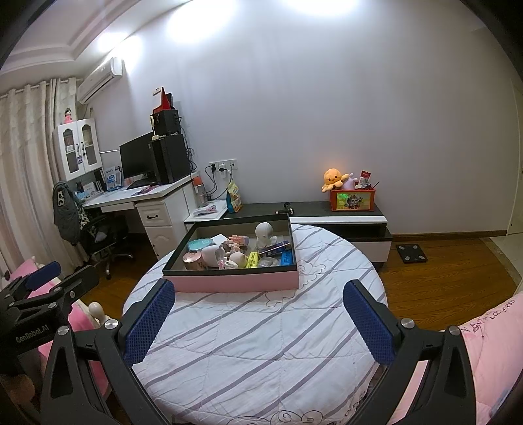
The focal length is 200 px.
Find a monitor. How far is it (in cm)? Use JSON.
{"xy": [135, 154], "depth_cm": 157.3}
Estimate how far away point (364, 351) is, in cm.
22.0
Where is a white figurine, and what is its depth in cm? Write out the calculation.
Position in the image: (265, 239)
Opposite edges: (262, 222), (267, 246)
Apparent span = √((267 − 262)² + (246 − 222)²) = 25 px
True span ≈ 6.0 cm
Depth = focal length × true span / apparent span = 200 × 6.0 / 25 = 48.0 cm
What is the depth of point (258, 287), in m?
0.38
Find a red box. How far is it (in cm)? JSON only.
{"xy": [360, 199], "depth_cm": 127.7}
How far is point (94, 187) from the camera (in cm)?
193.7
